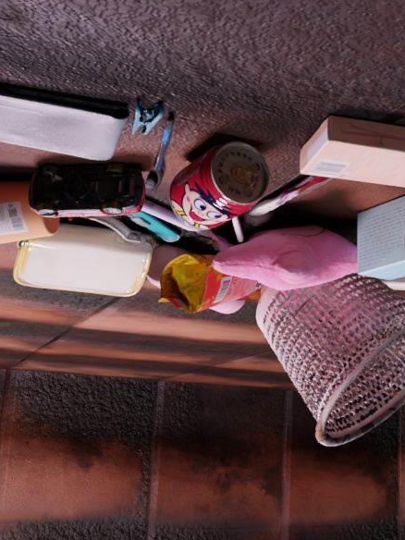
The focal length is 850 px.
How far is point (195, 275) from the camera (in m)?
1.17
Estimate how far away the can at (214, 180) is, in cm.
80.2
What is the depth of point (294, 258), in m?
0.98
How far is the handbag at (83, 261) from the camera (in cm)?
106.0
